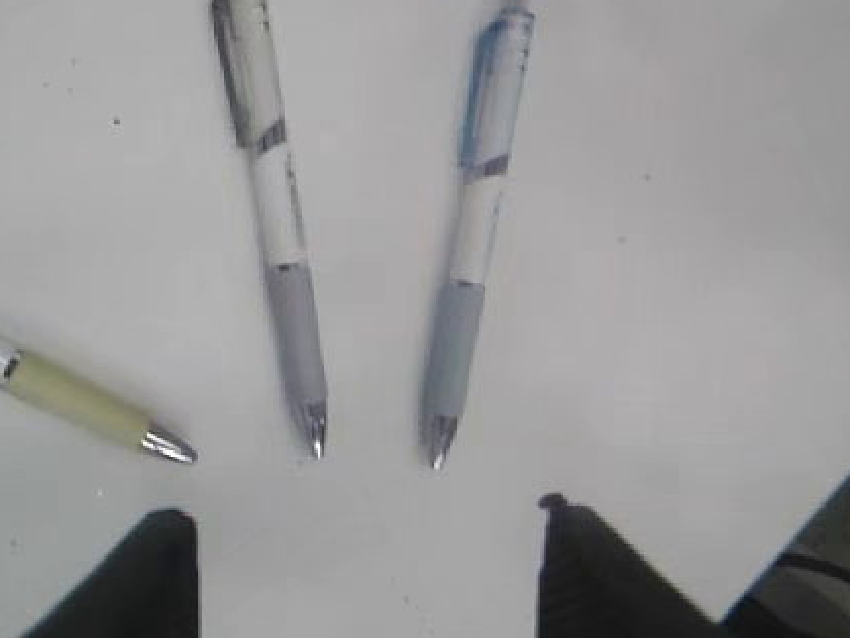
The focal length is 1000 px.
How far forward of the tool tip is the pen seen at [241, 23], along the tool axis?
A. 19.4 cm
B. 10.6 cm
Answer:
A. 19.4 cm
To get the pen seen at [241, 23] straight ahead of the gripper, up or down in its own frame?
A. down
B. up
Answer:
B. up
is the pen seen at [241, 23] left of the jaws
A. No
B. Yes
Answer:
B. Yes
